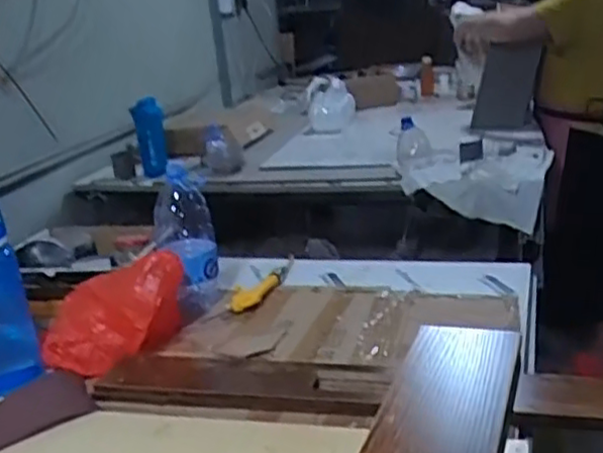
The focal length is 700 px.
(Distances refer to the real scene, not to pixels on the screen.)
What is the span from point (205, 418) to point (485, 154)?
1.18 metres

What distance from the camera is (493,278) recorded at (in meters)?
1.18

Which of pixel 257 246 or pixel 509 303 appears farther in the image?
pixel 257 246

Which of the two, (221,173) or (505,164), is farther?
(221,173)

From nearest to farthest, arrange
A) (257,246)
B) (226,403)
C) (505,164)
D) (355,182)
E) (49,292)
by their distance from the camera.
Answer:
(226,403)
(49,292)
(505,164)
(355,182)
(257,246)

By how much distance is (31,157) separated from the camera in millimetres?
2023

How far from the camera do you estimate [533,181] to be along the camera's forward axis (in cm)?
166.8

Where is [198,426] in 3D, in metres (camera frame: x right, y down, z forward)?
(-0.127, 0.246, 0.870)

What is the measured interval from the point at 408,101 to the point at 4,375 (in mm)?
2115

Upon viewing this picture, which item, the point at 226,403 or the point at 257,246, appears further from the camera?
the point at 257,246

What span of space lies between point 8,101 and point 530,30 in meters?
1.48

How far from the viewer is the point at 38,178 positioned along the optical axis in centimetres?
208.1

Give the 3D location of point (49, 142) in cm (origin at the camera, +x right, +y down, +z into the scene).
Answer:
(-69.4, -23.3, 197.5)

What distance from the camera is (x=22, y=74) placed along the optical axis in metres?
2.07

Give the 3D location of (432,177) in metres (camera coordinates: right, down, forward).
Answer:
(0.328, -0.123, 1.734)

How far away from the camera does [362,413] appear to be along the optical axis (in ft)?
2.84

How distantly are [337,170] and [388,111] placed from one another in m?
0.66

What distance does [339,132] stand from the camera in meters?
2.35

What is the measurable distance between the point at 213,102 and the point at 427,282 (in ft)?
5.49

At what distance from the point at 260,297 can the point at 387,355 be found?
0.895ft

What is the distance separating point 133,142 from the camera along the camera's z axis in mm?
2223

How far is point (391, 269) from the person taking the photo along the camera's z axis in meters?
1.28

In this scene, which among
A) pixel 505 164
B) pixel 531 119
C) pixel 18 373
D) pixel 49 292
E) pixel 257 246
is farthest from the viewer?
pixel 257 246
